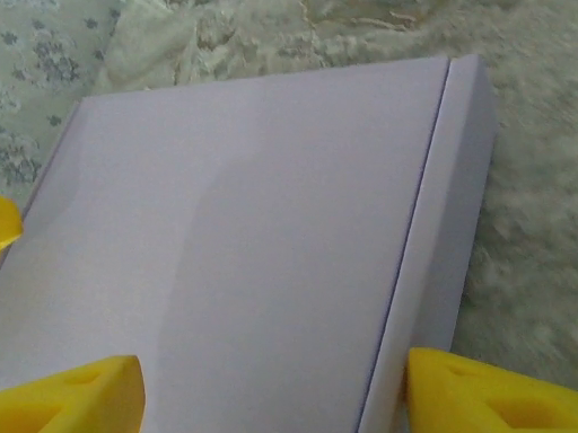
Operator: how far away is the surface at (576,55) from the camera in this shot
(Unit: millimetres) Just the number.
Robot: 136
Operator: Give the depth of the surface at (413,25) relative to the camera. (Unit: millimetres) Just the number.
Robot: 181
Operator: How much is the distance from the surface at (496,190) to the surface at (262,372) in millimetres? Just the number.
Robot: 91
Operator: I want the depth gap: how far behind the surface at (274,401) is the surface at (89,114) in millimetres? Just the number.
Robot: 106
